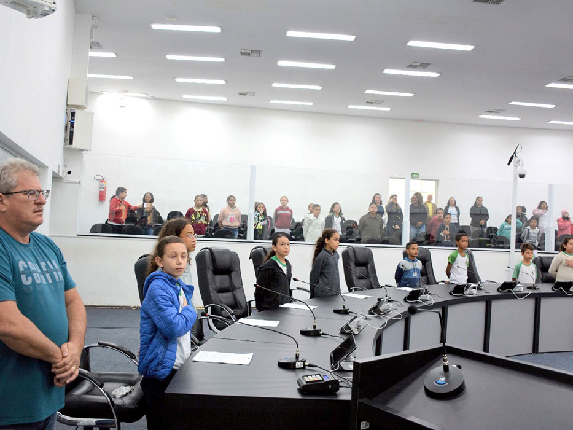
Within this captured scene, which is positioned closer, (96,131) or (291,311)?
(291,311)

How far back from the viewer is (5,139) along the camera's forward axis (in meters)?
2.74

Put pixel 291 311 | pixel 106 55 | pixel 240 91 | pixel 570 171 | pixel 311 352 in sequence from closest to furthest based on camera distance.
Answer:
1. pixel 311 352
2. pixel 291 311
3. pixel 106 55
4. pixel 240 91
5. pixel 570 171

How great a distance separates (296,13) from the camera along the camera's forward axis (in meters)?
5.78

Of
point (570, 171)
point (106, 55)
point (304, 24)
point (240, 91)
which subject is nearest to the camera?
point (304, 24)

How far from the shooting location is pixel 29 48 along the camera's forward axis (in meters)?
3.21

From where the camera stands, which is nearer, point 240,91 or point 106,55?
point 106,55

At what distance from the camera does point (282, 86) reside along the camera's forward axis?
28.7 ft

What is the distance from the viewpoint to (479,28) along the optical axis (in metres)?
5.97

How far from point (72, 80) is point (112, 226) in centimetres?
232

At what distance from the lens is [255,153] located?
34.7ft

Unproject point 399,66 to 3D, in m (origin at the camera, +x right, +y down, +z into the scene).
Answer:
(1.78, -2.33, 7.42)

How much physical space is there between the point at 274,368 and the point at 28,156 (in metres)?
2.68

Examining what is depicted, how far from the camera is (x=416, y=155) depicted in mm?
11098

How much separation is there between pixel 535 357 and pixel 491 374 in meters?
4.61

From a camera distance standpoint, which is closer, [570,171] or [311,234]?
[311,234]

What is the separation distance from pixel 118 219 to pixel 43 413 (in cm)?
576

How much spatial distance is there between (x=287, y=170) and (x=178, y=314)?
5897 millimetres

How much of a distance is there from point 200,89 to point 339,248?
4202 millimetres

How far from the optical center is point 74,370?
1594 millimetres

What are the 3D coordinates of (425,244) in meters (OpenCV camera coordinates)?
(2.45, 0.52, 8.36)

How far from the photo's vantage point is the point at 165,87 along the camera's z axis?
30.1 feet

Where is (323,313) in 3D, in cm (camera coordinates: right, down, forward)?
(27, 70, 337)
